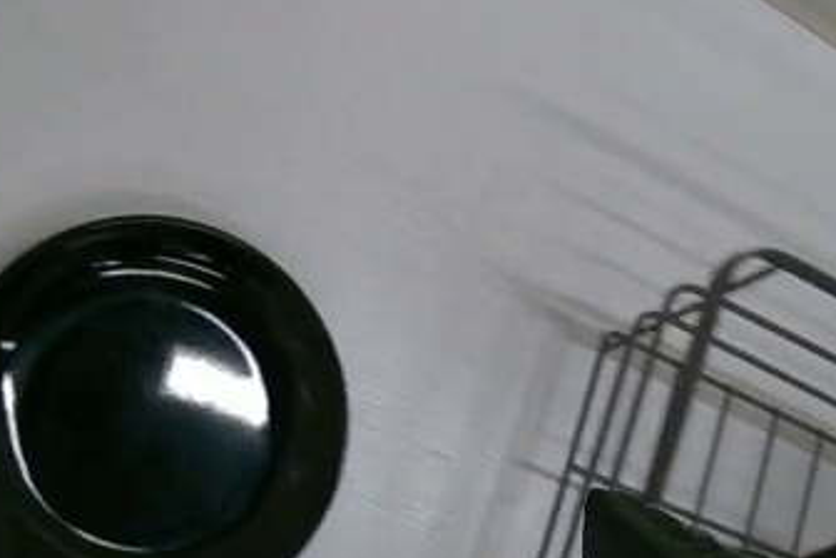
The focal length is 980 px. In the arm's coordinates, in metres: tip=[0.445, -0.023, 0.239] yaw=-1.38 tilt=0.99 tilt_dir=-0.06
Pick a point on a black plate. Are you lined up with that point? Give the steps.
Black plate: at (148, 379)
Spot straight below the gripper: (98, 478)
Error right in the picture: about 0.018 m
Error up in the picture: about 0.036 m
Picture right, in the arm's axes = (cos(yaw), sin(yaw)) = (cos(-1.38), sin(-1.38)) = (0.190, -0.982)
Picture up, in the arm's axes = (-sin(yaw), cos(yaw)) = (0.982, 0.190)
Move = error right * picture right + error up * picture up = 0.018 * (0.190, -0.982) + 0.036 * (0.982, 0.190) = (0.039, -0.011) m
Goal = tip + move = (0.445, -0.023) + (0.039, -0.011) = (0.484, -0.034) m
Distance to move = sqrt(0.039^2 + (-0.011)^2) = 0.041 m
Lined up (within 0.02 m)? 0.041 >= 0.02, so no
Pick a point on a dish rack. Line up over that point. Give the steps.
Dish rack: at (787, 414)
Spot straight below the gripper: (98, 478)
Error right in the picture: about 0.339 m
Error up in the picture: about 0.026 m
Picture right, in the arm's axes = (cos(yaw), sin(yaw)) = (cos(-1.38), sin(-1.38)) = (0.190, -0.982)
Picture up, in the arm's axes = (-sin(yaw), cos(yaw)) = (0.982, 0.190)
Move = error right * picture right + error up * picture up = 0.339 * (0.190, -0.982) + 0.026 * (0.982, 0.190) = (0.090, -0.328) m
Goal = tip + move = (0.445, -0.023) + (0.090, -0.328) = (0.535, -0.351) m
Distance to move = sqrt(0.090^2 + (-0.328)^2) = 0.340 m
Lined up already (within 0.02 m)? 0.340 >= 0.02, so no
